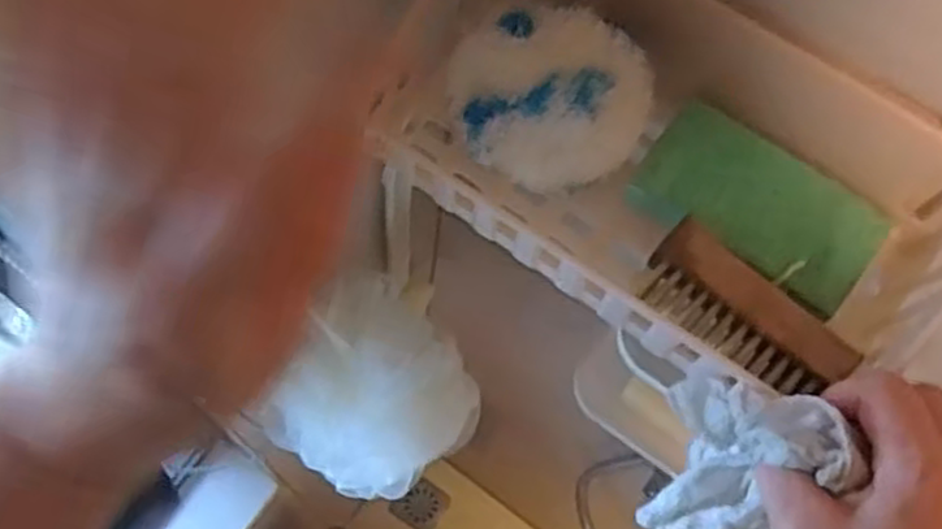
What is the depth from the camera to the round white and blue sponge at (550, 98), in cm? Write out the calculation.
Opposite edges: (447, 96), (654, 96)
Real size parallel to the image plane ≈ 9.6 cm
Size in pixels = 654 - 447 = 207 px
Focal length ≈ 910 px
Distance = focal length · real size / size in pixels = 910 · 9.6 / 207 = 42.2 cm
